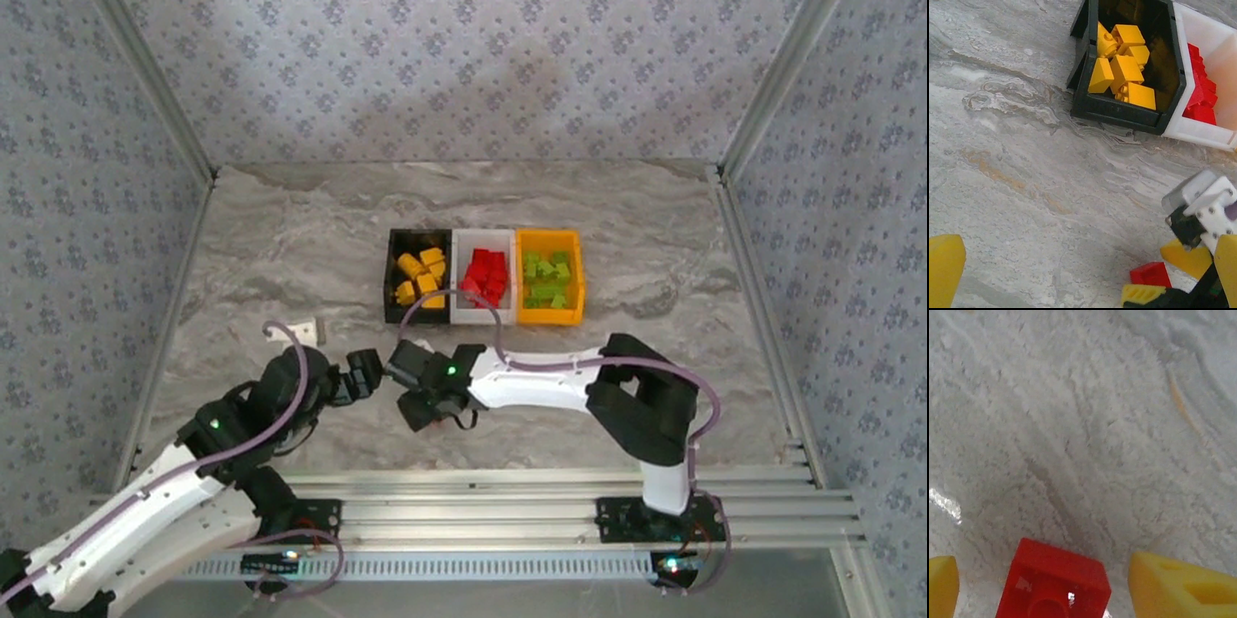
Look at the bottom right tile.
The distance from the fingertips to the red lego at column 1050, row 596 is 8 mm.
